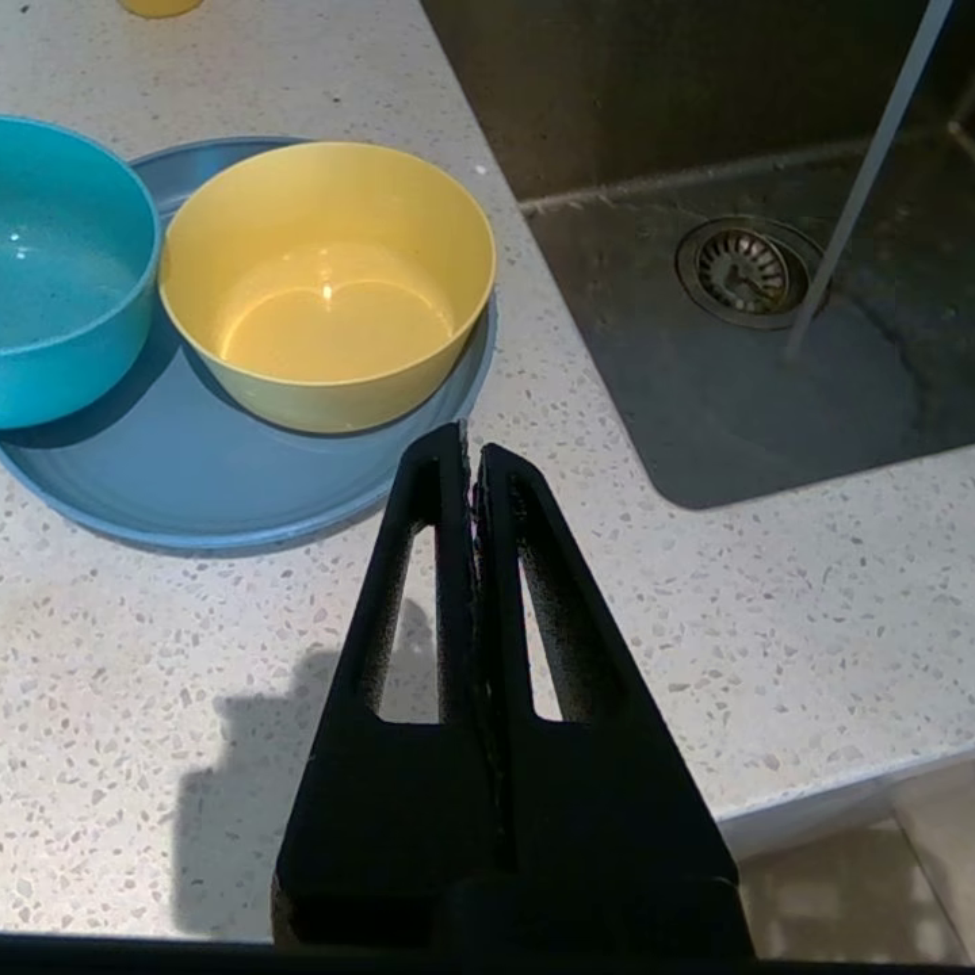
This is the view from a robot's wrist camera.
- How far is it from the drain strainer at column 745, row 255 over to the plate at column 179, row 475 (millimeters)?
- Best guess: 519 millimeters.
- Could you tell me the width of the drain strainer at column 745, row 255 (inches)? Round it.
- Something like 4 inches.
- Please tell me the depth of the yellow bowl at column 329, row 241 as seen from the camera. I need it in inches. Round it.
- The yellow bowl at column 329, row 241 sits about 14 inches away.
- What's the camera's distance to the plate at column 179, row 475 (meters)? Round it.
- Estimated at 0.32 meters.
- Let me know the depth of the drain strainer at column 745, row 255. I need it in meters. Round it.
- Close to 0.66 meters.
